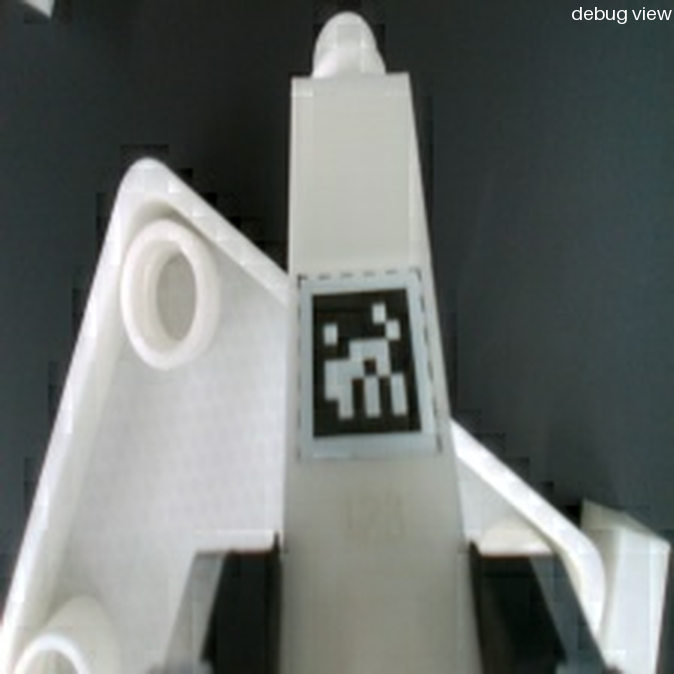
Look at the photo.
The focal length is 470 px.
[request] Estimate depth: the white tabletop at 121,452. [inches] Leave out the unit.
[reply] 8.3
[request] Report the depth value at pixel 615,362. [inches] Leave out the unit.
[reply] 8.6
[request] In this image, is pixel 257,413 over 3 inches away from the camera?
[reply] yes
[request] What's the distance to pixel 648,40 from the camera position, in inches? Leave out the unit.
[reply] 8.6
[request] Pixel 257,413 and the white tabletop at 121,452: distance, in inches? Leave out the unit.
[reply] 2.4
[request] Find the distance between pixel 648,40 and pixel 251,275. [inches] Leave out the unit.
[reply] 7.5
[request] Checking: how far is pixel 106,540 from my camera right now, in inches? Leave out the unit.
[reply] 8.3
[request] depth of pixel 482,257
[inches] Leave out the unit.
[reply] 8.5
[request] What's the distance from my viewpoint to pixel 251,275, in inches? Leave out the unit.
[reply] 7.9
